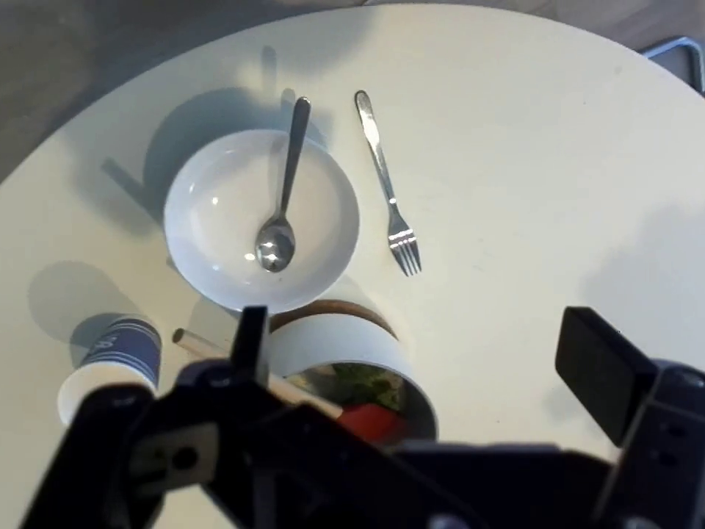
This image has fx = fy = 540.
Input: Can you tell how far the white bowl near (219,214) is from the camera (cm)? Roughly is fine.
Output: 51 centimeters
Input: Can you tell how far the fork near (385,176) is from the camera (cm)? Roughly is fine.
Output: 54 centimeters
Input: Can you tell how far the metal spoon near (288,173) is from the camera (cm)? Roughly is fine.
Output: 47 centimeters
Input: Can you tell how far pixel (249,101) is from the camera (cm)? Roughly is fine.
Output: 49 centimeters
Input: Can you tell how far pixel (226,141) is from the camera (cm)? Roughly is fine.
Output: 45 centimeters
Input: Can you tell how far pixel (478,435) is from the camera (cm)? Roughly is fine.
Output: 70 centimeters
